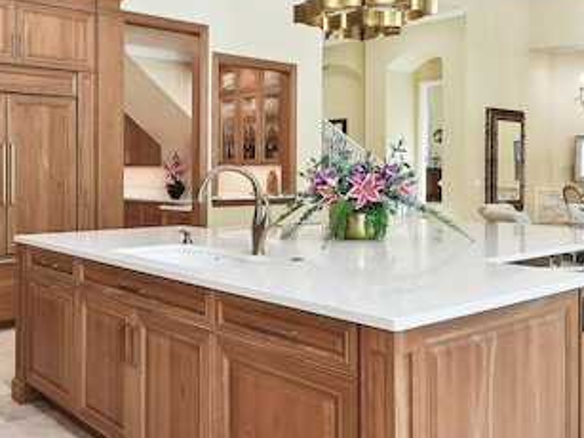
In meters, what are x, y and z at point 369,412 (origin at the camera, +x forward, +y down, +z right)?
(1.68, 0.47, 0.19)

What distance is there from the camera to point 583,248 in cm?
313

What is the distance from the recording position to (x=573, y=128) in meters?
12.9

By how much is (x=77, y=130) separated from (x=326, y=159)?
2.89m

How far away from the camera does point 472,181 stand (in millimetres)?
10954

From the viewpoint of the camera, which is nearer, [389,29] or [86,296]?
[86,296]

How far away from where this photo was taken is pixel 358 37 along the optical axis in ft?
14.6

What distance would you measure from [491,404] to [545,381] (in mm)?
301

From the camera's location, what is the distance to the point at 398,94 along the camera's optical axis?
12371 millimetres

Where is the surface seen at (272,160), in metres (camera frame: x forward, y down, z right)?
(7.63, -0.63, -0.22)

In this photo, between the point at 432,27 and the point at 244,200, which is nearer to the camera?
the point at 244,200

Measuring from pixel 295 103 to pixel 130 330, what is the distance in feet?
16.4

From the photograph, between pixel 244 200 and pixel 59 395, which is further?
pixel 244 200

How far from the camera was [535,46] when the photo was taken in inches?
482

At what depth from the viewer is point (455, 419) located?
5.89 ft

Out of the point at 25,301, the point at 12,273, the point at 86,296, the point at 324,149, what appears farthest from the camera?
the point at 324,149

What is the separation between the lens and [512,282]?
2.07 m

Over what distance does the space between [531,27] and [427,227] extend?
9.21 meters

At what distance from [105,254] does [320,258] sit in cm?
86

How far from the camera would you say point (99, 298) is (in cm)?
277

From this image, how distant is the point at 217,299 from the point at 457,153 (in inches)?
369

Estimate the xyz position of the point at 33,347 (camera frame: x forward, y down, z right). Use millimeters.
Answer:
(3390, 646, -1300)

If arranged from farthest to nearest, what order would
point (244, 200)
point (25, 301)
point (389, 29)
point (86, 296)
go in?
point (244, 200), point (389, 29), point (25, 301), point (86, 296)
